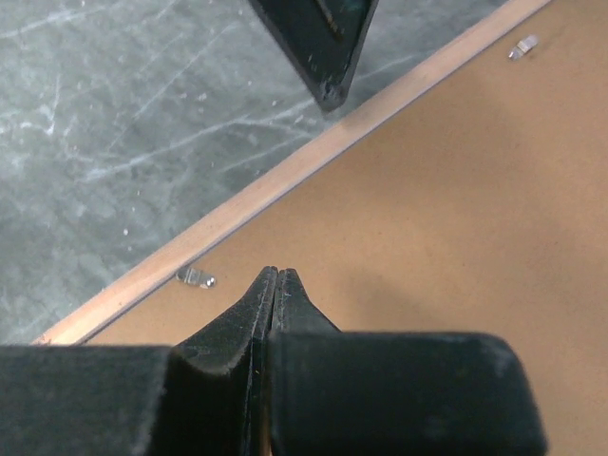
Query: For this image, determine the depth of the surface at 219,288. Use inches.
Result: 9.0 in or so.
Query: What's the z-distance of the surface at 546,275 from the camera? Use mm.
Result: 237 mm from the camera.
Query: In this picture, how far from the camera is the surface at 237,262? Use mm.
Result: Approximately 231 mm.
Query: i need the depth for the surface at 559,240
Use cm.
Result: Its depth is about 24.2 cm.
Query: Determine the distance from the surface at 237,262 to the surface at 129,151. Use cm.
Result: I'd say 11.0 cm.
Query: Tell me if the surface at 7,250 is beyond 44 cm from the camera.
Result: No.
